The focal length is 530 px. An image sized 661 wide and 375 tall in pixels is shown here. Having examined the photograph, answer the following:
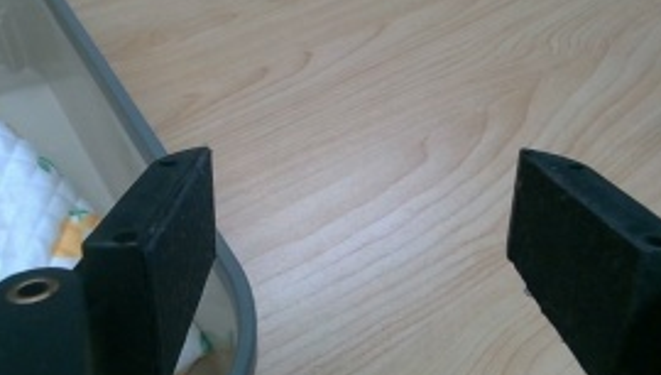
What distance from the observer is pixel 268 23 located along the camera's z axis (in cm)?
35.4

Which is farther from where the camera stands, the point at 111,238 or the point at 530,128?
the point at 530,128

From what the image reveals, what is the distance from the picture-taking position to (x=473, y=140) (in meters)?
0.315

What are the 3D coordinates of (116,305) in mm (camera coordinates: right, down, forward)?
(-29, 16, 71)

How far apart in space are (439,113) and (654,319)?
0.262 meters

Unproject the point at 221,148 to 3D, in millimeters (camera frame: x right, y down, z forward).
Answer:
(-59, -21, 286)

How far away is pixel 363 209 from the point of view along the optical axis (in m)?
0.276

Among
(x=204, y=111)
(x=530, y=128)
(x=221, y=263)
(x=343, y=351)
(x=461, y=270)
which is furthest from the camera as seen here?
(x=530, y=128)

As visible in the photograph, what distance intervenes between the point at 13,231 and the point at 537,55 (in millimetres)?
338

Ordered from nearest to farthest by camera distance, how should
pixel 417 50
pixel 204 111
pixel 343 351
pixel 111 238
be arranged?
1. pixel 111 238
2. pixel 343 351
3. pixel 204 111
4. pixel 417 50

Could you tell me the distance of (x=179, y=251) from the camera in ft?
0.265

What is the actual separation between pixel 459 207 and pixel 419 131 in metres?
0.055

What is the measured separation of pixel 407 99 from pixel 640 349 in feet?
0.877

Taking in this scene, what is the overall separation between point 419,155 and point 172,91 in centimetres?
14.8

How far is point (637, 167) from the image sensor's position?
12.67 inches

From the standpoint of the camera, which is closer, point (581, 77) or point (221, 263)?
point (221, 263)

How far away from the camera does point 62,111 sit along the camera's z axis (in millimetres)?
278

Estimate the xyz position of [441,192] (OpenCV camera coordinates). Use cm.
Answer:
(6.0, 0.2, 29.0)

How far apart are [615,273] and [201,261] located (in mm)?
64

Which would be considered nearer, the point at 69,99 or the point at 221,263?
the point at 221,263

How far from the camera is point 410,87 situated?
336mm

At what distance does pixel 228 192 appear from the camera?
27.1 centimetres

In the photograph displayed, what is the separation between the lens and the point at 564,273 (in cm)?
8.6
